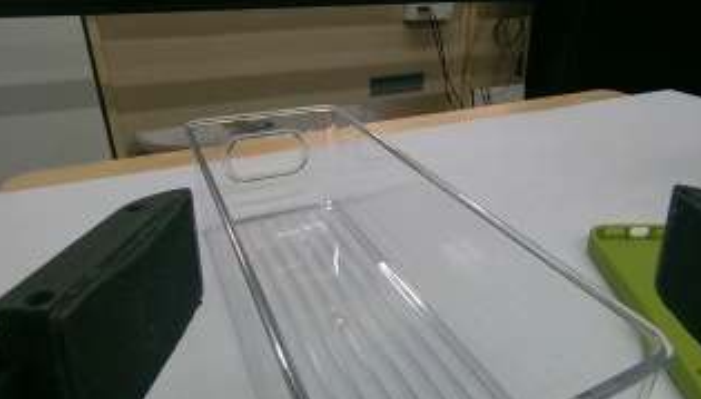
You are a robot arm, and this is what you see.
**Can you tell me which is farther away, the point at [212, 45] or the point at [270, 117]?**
the point at [212, 45]

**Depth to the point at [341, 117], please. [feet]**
approx. 1.0ft

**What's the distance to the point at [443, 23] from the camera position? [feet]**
approx. 5.3ft

